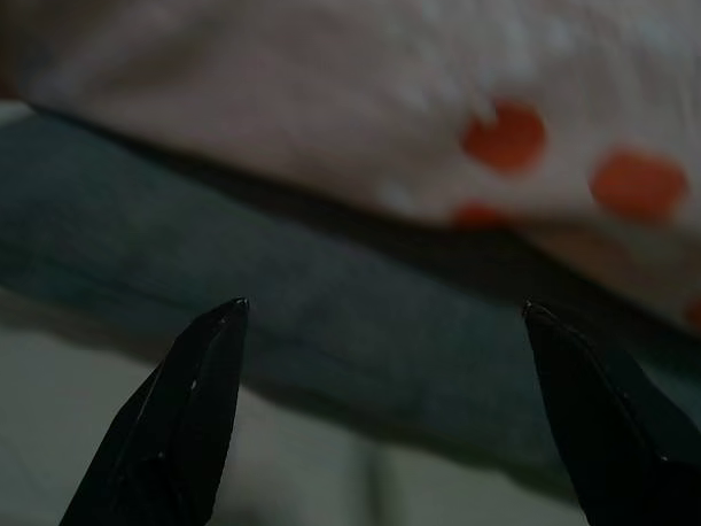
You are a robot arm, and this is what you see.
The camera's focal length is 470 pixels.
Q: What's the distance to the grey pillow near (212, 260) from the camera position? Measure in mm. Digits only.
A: 167
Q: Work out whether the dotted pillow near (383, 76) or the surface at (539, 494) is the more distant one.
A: surface at (539, 494)
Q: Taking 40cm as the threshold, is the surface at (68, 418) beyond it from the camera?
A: no
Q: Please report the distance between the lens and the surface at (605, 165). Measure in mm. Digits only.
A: 121
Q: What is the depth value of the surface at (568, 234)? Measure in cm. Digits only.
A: 14.3
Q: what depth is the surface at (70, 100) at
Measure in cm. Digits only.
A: 16.6
